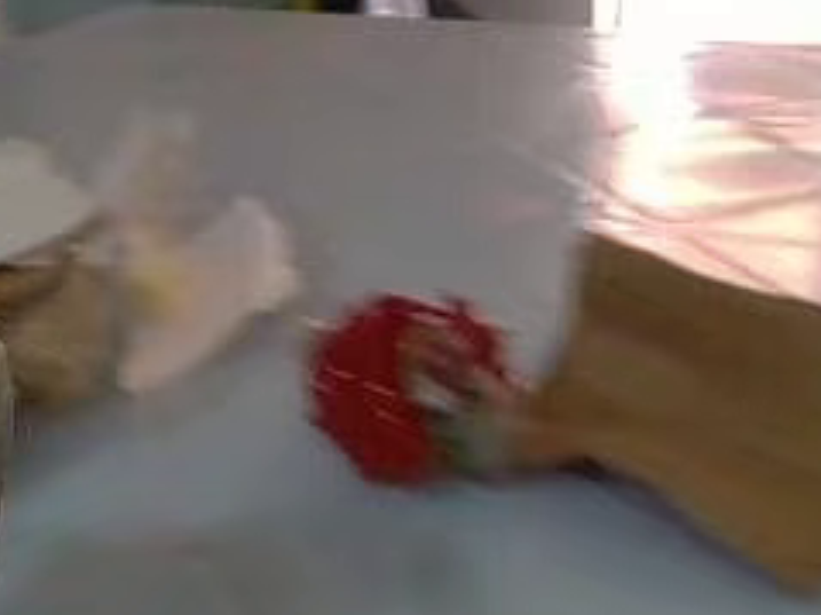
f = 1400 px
Q: What's the grasp width for the red scrap seen at (403, 383), in cm?
A: 5
Q: how far is the brown bag seen at (747, 410) from the red scrap seen at (403, 383) in real life
(in cm)
A: 9
Q: Estimate depth: the red scrap seen at (403, 383). (in cm)
A: 33
